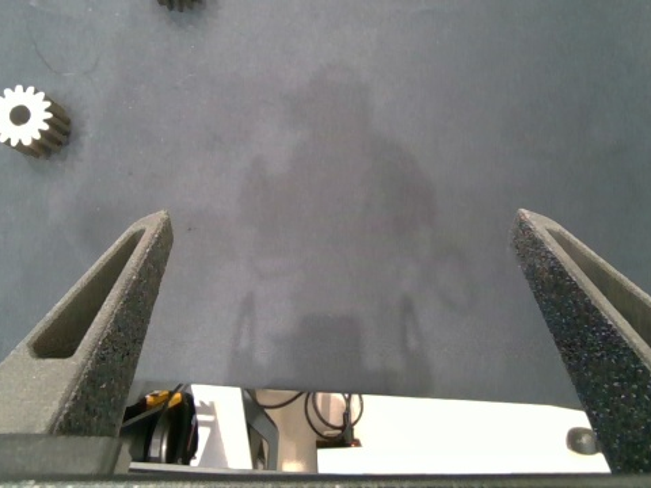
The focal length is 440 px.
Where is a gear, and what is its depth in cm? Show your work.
Location: (29, 119)
Opposite edges: (16, 148), (44, 93)
Apparent span = sqrt((44 - 16)**2 + (148 - 93)**2) = 62 px
Physical span ~ 4.0 cm
Distance = focal length * physical span / apparent span = 440 * 4.0 / 62 = 28.4 cm
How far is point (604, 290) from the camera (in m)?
0.10
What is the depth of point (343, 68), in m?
0.32
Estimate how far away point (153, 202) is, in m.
0.31
